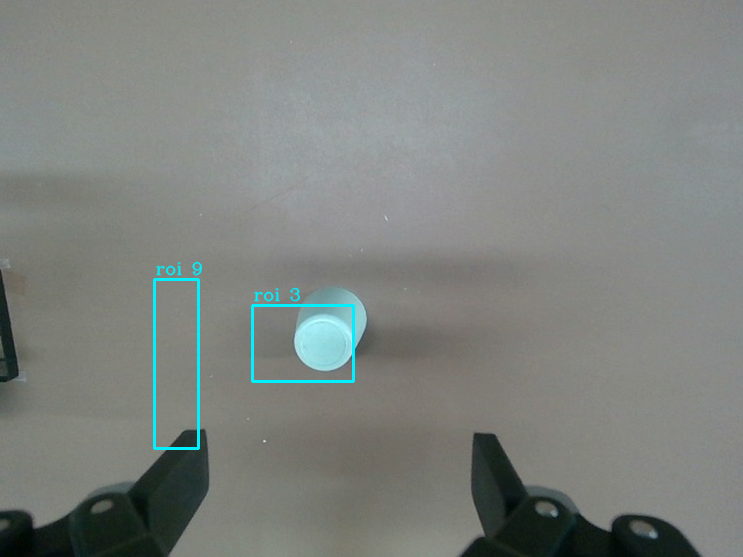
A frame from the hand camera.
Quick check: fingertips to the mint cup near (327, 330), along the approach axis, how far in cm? 25 centimeters.
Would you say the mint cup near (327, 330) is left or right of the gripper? Left.
